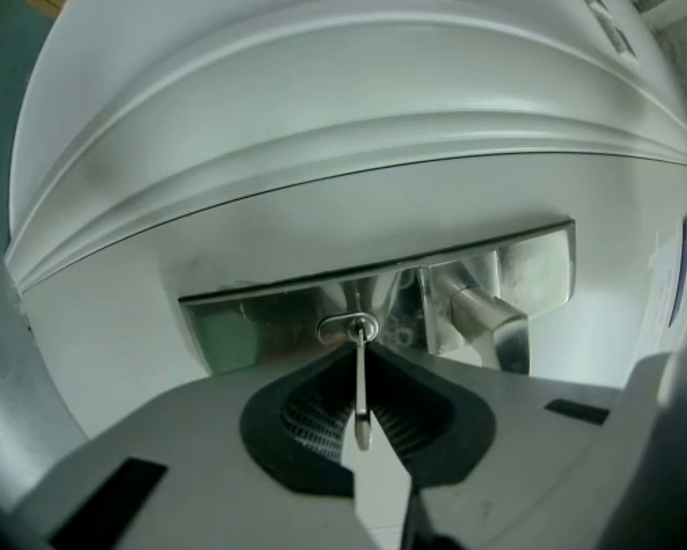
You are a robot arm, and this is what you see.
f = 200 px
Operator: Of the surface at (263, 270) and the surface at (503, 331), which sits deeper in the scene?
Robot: The surface at (263, 270).
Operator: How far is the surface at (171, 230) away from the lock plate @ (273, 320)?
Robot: 10.2 cm
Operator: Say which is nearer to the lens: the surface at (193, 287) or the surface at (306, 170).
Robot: That would be the surface at (306, 170).
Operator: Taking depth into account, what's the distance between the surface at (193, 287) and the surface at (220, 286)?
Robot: Estimated: 2.5 cm.
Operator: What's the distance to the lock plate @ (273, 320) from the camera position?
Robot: It's about 13.0 cm away.
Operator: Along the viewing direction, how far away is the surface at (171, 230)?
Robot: About 12.6 cm.
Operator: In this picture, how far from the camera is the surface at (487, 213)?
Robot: Its depth is about 11.5 cm.
